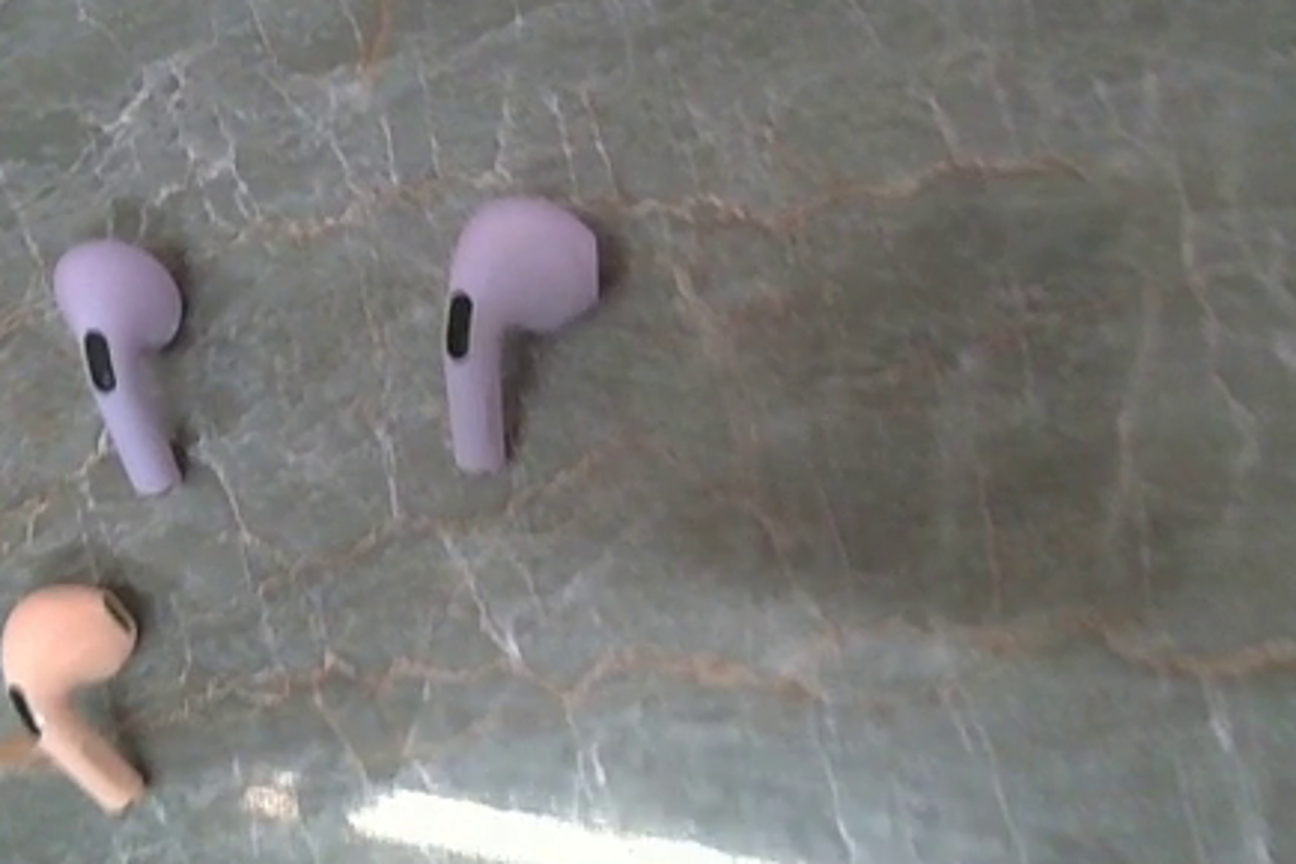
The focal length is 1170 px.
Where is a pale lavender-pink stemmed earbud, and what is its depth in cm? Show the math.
Location: (525, 269)
Endpoints: (450, 405), (561, 210)
Size in pixels = sqrt((561 - 450)^2 + (405 - 210)^2) = 224 px
Physical size ≈ 2.5 cm
Depth = focal length * physical size / size in pixels = 1170 * 2.5 / 224 = 13.1 cm
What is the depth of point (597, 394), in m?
0.14
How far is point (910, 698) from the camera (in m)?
0.14
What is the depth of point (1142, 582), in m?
0.13
